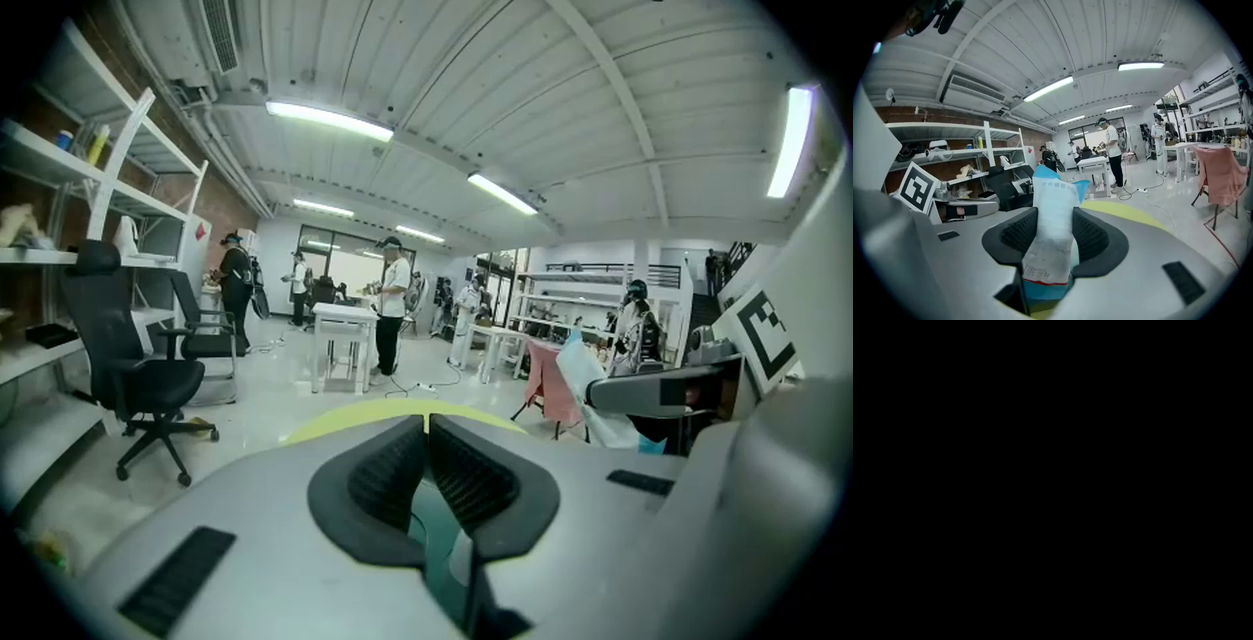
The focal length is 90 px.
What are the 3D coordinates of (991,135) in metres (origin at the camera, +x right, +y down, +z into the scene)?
(-1.656, -0.656, 2.110)

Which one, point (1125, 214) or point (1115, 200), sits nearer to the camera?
point (1125, 214)

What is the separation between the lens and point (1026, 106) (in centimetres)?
314.2

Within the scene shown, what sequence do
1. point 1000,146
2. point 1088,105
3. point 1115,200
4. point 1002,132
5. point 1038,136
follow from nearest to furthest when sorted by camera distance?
point 1115,200, point 1002,132, point 1000,146, point 1088,105, point 1038,136

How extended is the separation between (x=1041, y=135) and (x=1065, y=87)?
10.391 ft

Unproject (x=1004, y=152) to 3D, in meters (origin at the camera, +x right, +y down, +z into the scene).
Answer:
(-1.519, -0.258, 2.583)

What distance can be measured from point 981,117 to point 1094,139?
540.2cm

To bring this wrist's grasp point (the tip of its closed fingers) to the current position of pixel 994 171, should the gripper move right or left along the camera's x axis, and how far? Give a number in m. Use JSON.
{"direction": "left", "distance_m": 1.121}

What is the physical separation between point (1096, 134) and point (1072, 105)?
7.644 feet

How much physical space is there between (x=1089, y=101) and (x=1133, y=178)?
3.450 meters

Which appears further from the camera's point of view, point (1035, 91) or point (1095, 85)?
point (1095, 85)

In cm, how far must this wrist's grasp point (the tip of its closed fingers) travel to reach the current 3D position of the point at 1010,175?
303.4

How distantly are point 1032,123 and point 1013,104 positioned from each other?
1.341 meters

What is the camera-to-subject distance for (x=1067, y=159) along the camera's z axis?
6004 millimetres

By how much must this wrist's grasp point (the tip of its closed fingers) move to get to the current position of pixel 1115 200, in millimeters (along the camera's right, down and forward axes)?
(1167, 723, 1513)

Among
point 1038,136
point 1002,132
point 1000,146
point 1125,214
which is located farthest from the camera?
point 1038,136

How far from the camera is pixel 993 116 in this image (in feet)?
7.851

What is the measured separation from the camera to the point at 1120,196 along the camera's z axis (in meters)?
1.693

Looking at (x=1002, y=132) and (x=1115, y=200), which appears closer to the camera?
(x=1115, y=200)

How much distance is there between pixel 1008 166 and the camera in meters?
2.118

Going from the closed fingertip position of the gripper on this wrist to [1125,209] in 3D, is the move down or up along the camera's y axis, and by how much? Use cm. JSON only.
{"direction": "down", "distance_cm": 20.5}

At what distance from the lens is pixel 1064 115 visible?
4265 millimetres

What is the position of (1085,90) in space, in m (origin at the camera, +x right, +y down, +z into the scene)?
(1.039, -2.489, 2.812)

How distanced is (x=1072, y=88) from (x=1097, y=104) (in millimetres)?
1677

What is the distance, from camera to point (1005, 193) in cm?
153.9

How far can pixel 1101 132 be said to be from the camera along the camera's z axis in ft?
16.789

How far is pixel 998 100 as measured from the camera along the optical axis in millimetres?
1904
